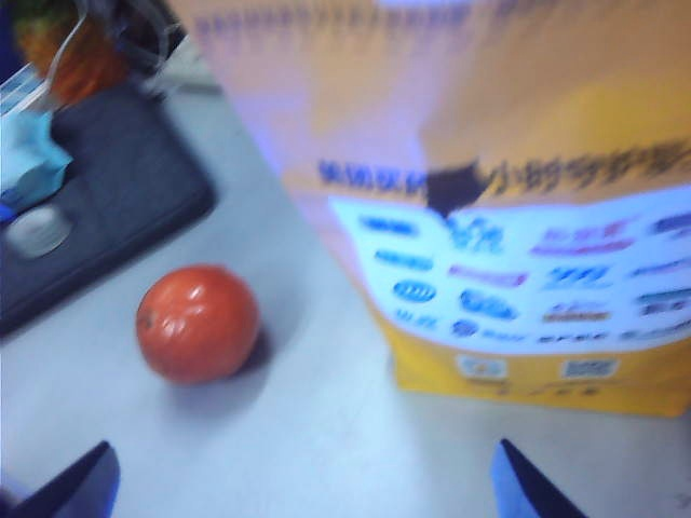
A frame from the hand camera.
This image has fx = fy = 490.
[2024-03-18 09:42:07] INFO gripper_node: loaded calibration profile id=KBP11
**Determine the physical width of the orange @ (197, 325). Give it in millimetres. Roughly is fine.**
75 millimetres.

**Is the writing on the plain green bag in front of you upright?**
The bag is yellow-orange, not green.

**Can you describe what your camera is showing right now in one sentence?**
I see a pale tabletop with a round red fruit or vegetable, a printed yellow-orange bag, and a dark tray-like object holding a few items, with gripper tips at the bottom edge.

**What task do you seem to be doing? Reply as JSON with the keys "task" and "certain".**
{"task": "possibly reaching for the round red item on the table", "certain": false}

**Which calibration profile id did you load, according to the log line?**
KBP11

